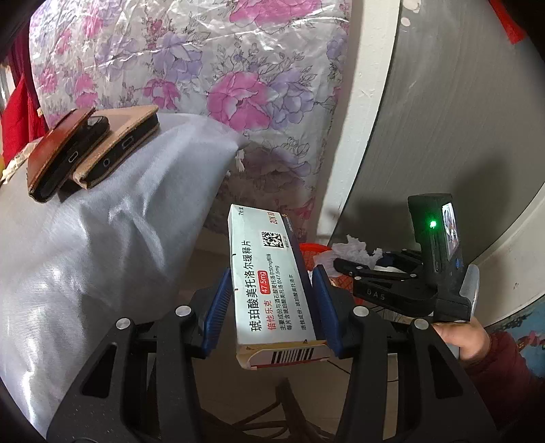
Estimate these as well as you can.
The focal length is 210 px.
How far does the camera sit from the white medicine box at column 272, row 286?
From the lens, the white medicine box at column 272, row 286 is about 4.1 inches away.
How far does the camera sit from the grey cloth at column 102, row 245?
From the lens, the grey cloth at column 102, row 245 is about 3.6 inches away.
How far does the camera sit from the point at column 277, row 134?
From the lens, the point at column 277, row 134 is about 11.5 inches away.
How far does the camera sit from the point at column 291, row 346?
From the lens, the point at column 291, row 346 is about 3.2 inches away.
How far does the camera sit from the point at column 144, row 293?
From the lens, the point at column 144, row 293 is about 4.7 inches away.
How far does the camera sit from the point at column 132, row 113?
From the lens, the point at column 132, row 113 is about 4.8 inches away.
